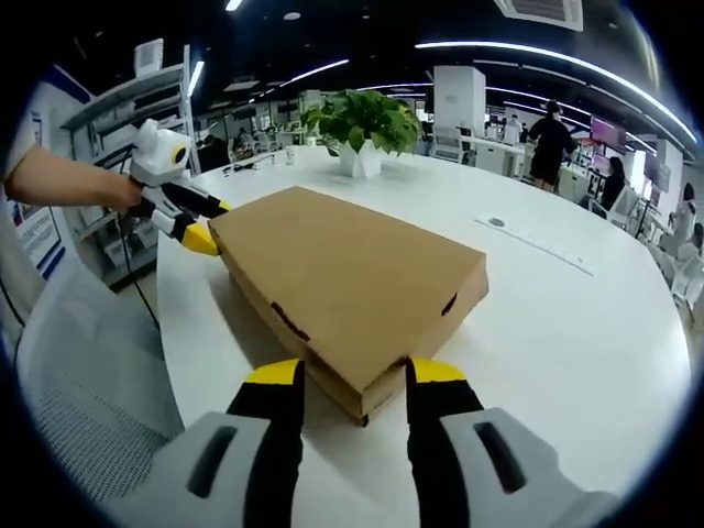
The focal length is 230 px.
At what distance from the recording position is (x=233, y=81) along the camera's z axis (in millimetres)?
4124

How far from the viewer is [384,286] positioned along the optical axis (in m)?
0.14

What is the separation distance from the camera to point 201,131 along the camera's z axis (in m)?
4.83

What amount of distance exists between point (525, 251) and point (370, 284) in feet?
1.17

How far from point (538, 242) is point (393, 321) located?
43.4 cm

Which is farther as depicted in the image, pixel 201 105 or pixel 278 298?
pixel 201 105

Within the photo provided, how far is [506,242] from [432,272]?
1.031 ft

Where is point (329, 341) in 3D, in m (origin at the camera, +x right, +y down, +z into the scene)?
(-0.012, 0.042, 0.113)

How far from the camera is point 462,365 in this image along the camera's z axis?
185 millimetres

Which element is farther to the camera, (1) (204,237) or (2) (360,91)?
(2) (360,91)

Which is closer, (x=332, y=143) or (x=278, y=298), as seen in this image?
(x=278, y=298)

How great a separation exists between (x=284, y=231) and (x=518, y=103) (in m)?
7.47

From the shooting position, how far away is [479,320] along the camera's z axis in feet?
0.75

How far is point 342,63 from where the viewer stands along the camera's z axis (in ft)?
13.51

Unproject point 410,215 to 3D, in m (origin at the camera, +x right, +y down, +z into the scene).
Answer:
(0.120, -0.093, 0.464)

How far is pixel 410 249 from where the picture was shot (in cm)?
17.5

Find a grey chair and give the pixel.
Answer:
(88,363)

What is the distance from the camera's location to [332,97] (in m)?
0.55
